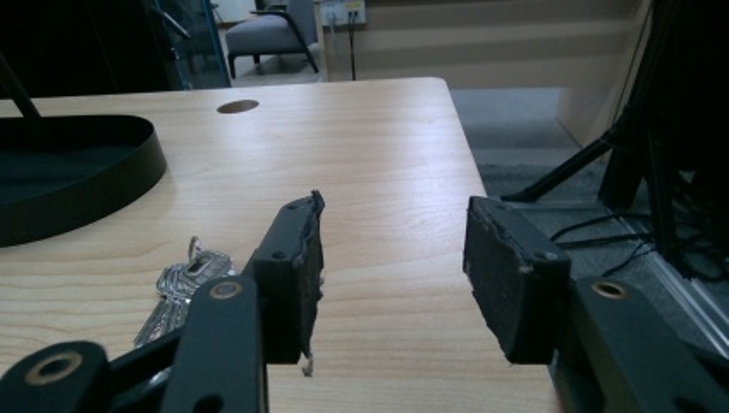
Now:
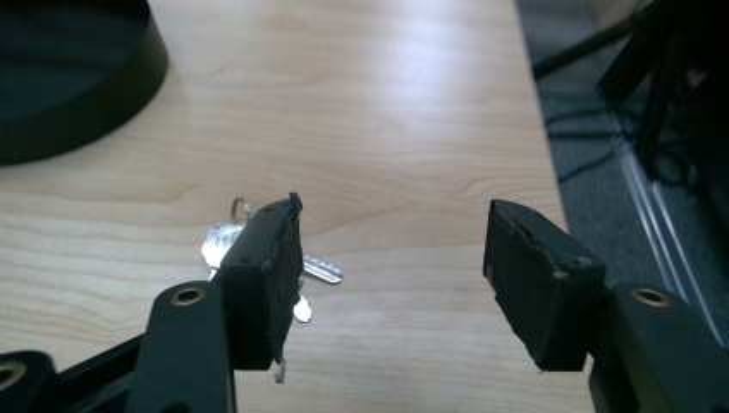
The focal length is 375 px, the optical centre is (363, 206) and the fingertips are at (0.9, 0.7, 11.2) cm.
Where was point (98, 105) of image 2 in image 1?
[97, 191]
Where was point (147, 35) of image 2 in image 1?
[148, 142]
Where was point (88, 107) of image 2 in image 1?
[88, 192]
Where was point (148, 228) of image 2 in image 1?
[115, 275]
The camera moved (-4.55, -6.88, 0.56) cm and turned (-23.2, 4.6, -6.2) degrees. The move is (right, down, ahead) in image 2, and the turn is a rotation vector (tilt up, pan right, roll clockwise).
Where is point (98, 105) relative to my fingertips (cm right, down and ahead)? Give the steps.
In image 1: (97, 191)
Lens distortion: small
Without the rotation = (97, 191) rotated by (23.2, -4.6, 6.2) degrees = (22, -18)
Disparity in y = -18 - 105 = -123 px
Pixels from centre = -18 - 206 = -224 px
Depth = (focal length · move down - pixels from centre · move ahead) / disparity = (375 · (-6.88) - (-224) · 0.56) / (-123) = (-2580 - (-125.44)) / (-123) = -2454.56 / (-123) = 20.0 cm
Right of the camera ≈ -14.3 cm
Down from the camera ≈ -5.4 cm
From the fingertips = (right, down, depth) - fingertips = (-14.3, -5.4, 20.0) - (0.9, 0.7, 11.2) = (-15.2, -6.1, 8.8) cm
Between the fingers? no
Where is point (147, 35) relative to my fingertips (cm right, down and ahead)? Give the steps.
In image 1: (148, 142)
Lens distortion: small
Without the rotation = (148, 142) rotated by (23.2, -4.6, 6.2) degrees = (77, -80)
Disparity in y = -80 - 35 = -115 px
Pixels from centre = -80 - 206 = -286 px
Depth = (focal length · move down - pixels from centre · move ahead) / disparity = (375 · (-6.88) - (-286) · 0.56) / (-115) = (-2580 - (-160.16)) / (-115) = -2419.84 / (-115) = 21.0 cm
Right of the camera ≈ -12.3 cm
Down from the camera ≈ -9.7 cm
From the fingertips = (right, down, depth) - fingertips = (-12.3, -9.7, 21.0) - (0.9, 0.7, 11.2) = (-13.2, -10.4, 9.8) cm
Between the fingers? no
